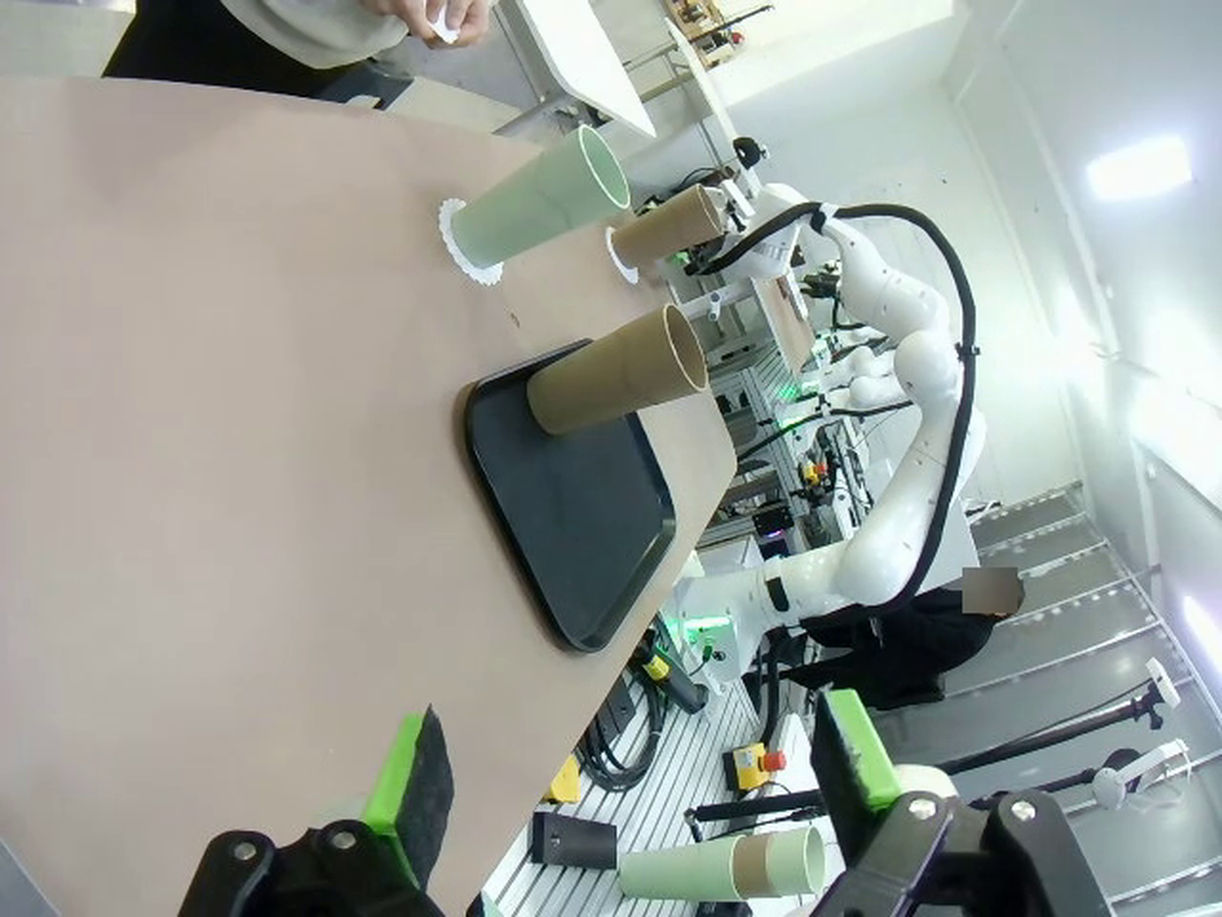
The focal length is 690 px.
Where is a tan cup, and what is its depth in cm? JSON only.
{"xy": [646, 363], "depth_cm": 59.3}
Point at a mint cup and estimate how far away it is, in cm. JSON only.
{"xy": [575, 186], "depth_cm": 57.6}
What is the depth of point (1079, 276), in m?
3.466
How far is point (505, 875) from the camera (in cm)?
61.0
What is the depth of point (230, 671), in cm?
31.3
